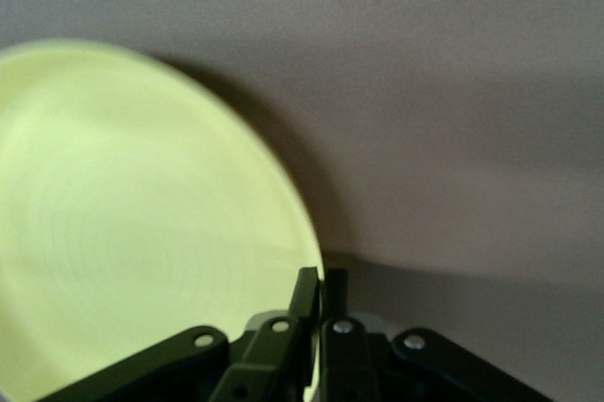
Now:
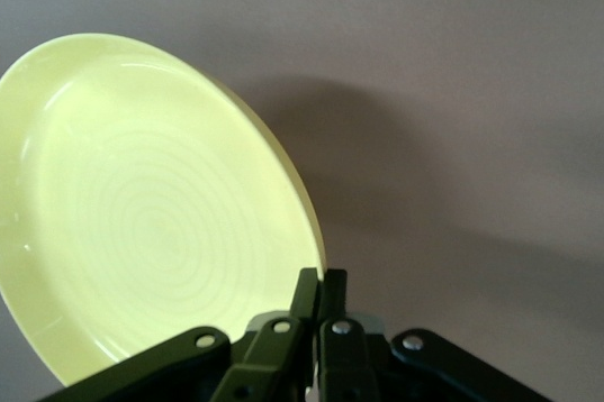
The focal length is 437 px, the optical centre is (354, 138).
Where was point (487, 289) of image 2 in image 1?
[478, 292]
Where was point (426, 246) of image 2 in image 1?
[372, 235]
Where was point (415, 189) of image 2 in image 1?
[340, 143]
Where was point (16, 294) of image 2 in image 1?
out of view
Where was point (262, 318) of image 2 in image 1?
moved
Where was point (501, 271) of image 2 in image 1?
[496, 260]
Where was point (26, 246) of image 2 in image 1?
out of view
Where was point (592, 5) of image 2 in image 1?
out of view
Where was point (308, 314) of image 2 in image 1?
on the gripper
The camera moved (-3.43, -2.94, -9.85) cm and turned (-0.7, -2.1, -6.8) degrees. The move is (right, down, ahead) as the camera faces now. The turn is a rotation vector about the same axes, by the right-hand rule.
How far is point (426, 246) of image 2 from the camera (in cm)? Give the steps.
Match in image 1: (372, 235)
Lens distortion: small
With the camera's turn undone = (372, 235) rotated by (0.7, 2.1, 6.8) degrees = (377, 232)
Shift in x = 377 − 426 = -49 px
Pixels from centre = 377 − 354 = 23 px
Depth = (focal length × move right − pixels from centre × move ahead) ÷ shift = (437 × (-3.43) − 23 × (-9.85)) ÷ (-49) = (-1498.91 − (-226.55)) ÷ (-49) = -1272.36 ÷ (-49) = 26.0 cm
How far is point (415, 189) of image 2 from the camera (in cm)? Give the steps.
Match in image 1: (340, 143)
Lens distortion: small
With the camera's turn undone = (340, 143) rotated by (0.7, 2.1, 6.8) degrees = (356, 137)
Shift in x = 356 − 415 = -59 px
Pixels from centre = 356 − 354 = 2 px
Depth = (focal length × move right − pixels from centre × move ahead) ÷ shift = (437 × (-3.43) − 2 × (-9.85)) ÷ (-59) = (-1498.91 − (-19.7)) ÷ (-59) = -1479.21 ÷ (-59) = 25.1 cm
